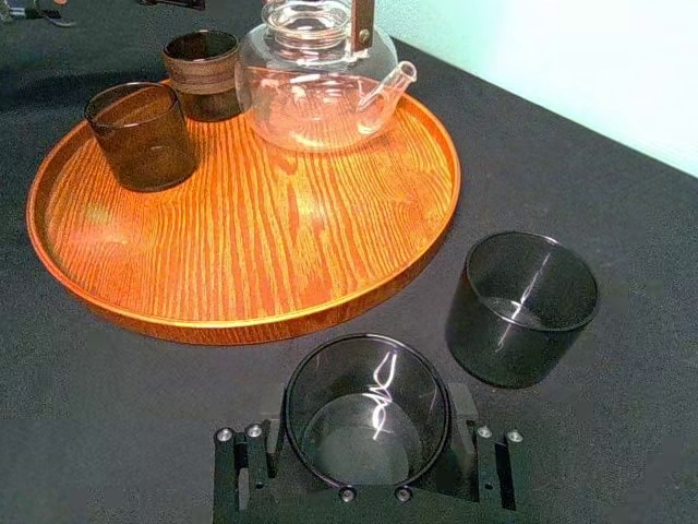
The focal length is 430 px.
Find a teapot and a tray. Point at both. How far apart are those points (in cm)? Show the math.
Teapot: pixel (321, 81), depth ≈ 32.5 cm
Tray: pixel (277, 245), depth ≈ 30.0 cm
Difference in the image plane ≈ 12.9 cm
Depth difference = 32.5 - 30.0 = 2.5 cm
Straight-line distance = sqrt(difference in the image plane^2 + depth difference^2) = sqrt(12.9^2 + 2.5^2) = 13.1 cm
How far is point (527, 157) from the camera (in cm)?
37.1
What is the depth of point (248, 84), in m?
0.350
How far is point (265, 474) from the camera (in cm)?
14.3
